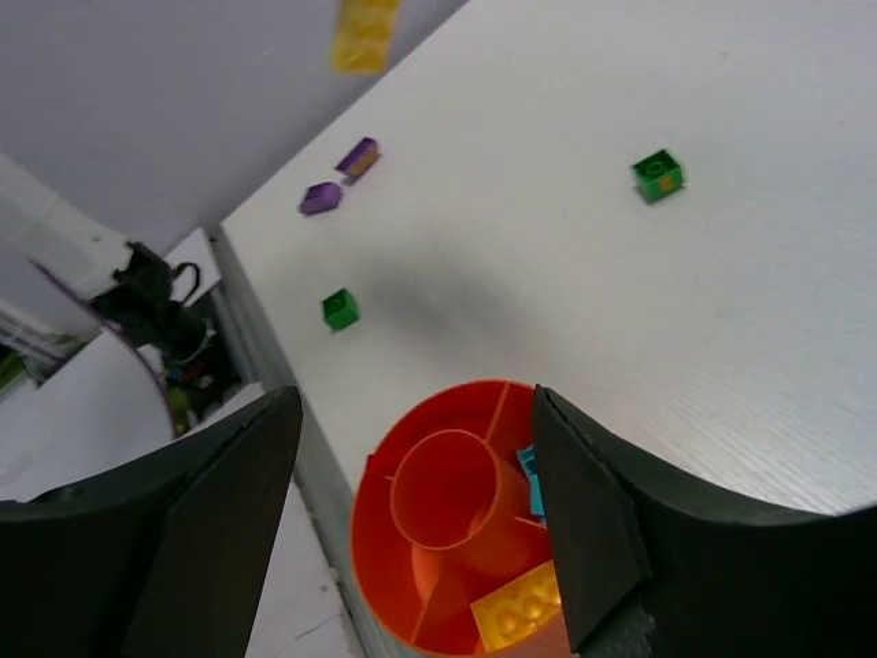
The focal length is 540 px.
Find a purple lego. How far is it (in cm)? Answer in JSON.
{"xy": [321, 198], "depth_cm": 70.7}
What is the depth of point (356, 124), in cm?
82.0
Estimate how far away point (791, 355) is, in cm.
33.8
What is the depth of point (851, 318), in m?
0.332
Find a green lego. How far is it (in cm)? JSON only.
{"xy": [659, 174], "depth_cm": 44.6}
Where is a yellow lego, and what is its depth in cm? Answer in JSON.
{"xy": [366, 21], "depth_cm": 27.4}
